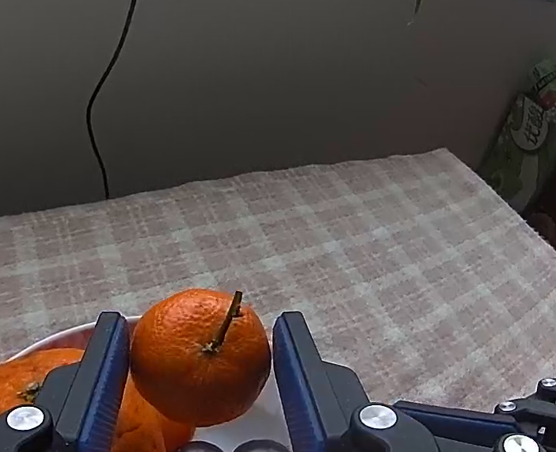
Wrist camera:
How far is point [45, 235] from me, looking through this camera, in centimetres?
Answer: Point [45, 235] sits about 26.9cm away.
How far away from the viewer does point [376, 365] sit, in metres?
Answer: Roughly 0.261m from the viewpoint.
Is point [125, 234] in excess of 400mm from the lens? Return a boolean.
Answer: false
